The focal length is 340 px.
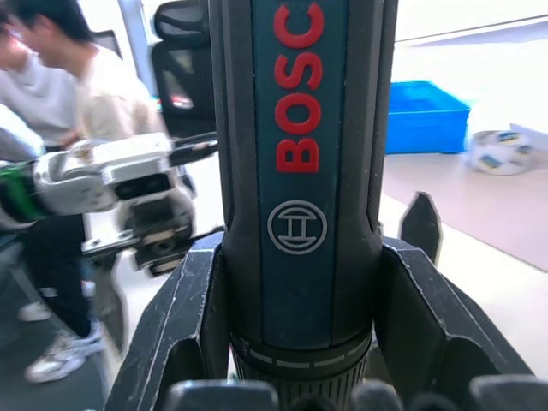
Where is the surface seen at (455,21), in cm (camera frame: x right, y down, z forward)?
(44.3, -46.2, 83.0)

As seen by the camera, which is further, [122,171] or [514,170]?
[514,170]

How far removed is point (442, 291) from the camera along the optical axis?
0.209 feet

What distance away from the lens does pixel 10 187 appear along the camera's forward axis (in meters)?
0.28

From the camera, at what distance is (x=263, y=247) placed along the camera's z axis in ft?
0.23

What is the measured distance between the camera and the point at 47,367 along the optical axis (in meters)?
1.05

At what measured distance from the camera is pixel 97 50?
95.4 cm

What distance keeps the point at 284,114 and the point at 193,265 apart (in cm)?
3.6

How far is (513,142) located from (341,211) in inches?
20.91

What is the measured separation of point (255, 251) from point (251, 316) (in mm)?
17

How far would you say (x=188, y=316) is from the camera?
2.38 inches

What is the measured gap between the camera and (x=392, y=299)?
0.07 meters

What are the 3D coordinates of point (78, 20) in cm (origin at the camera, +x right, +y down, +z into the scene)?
(-54.2, -50.6, 89.4)

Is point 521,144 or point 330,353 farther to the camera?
point 521,144

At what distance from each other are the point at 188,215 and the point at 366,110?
23.0 cm

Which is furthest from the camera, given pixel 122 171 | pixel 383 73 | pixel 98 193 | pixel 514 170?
pixel 514 170

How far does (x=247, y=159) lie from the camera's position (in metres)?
0.07

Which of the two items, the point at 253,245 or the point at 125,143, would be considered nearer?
the point at 253,245

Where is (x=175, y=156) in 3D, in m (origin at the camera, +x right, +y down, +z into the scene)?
(-0.075, -0.037, 0.248)

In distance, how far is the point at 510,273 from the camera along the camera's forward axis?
0.30 meters

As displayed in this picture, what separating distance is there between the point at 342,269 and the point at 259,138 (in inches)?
1.27

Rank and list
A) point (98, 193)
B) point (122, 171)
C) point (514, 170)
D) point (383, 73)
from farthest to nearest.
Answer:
point (514, 170) → point (98, 193) → point (122, 171) → point (383, 73)
